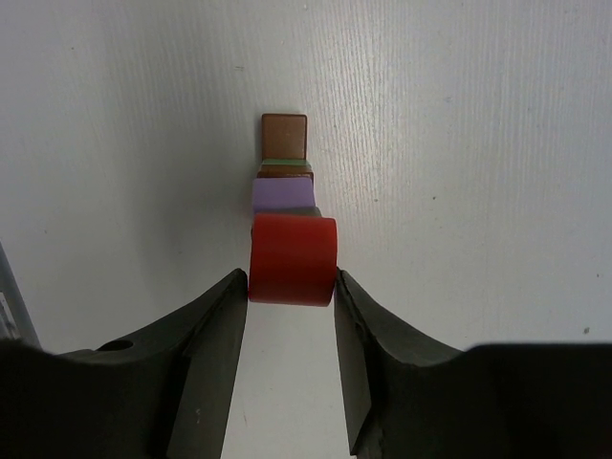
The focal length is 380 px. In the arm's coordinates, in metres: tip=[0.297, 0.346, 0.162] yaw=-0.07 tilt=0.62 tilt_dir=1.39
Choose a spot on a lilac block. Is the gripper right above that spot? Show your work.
Lilac block: at (288, 191)
Spot straight below the gripper: (290, 276)
Offset right in the picture ≈ 0.001 m
Offset up in the picture ≈ 0.027 m
Picture right, in the arm's axes = (cos(yaw), sin(yaw)) = (cos(-0.07), sin(-0.07)) = (0.998, -0.070)
Picture up, in the arm's axes = (-sin(yaw), cos(yaw)) = (0.070, 0.998)
Move = offset right · picture right + offset up · picture up = 0.001 · (0.998, -0.070) + 0.027 · (0.070, 0.998) = (0.003, 0.027) m
Target = tip + move = (0.297, 0.346) + (0.003, 0.027) = (0.300, 0.373) m
Distance to move = √(0.003² + 0.027²) = 0.027 m
Lined up (within 0.02 m)? 0.027 ≥ 0.02, so no
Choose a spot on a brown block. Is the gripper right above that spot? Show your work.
Brown block: at (283, 131)
Spot straight below the gripper: (290, 276)
Offset right in the picture ≈ 0.000 m
Offset up in the picture ≈ 0.056 m
Picture right, in the arm's axes = (cos(yaw), sin(yaw)) = (cos(-0.07), sin(-0.07)) = (0.998, -0.070)
Picture up, in the arm's axes = (-sin(yaw), cos(yaw)) = (0.070, 0.998)
Move = offset right · picture right + offset up · picture up = 0.000 · (0.998, -0.070) + 0.056 · (0.070, 0.998) = (0.004, 0.056) m
Target = tip + move = (0.297, 0.346) + (0.004, 0.056) = (0.301, 0.402) m
Distance to move = √(0.004² + 0.056²) = 0.056 m
Lined up (within 0.02 m)? 0.056 ≥ 0.02, so no
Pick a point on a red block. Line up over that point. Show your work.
Red block: at (294, 249)
Spot straight below the gripper: (290, 276)
Offset right in the picture ≈ 0.001 m
Offset up in the picture ≈ 0.016 m
Picture right, in the arm's axes = (cos(yaw), sin(yaw)) = (cos(-0.07), sin(-0.07)) = (0.998, -0.070)
Picture up, in the arm's axes = (-sin(yaw), cos(yaw)) = (0.070, 0.998)
Move = offset right · picture right + offset up · picture up = 0.001 · (0.998, -0.070) + 0.016 · (0.070, 0.998) = (0.002, 0.016) m
Target = tip + move = (0.297, 0.346) + (0.002, 0.016) = (0.299, 0.362) m
Distance to move = √(0.002² + 0.016²) = 0.016 m
Lined up before moving (within 0.02 m)? 0.016 < 0.02, so yes
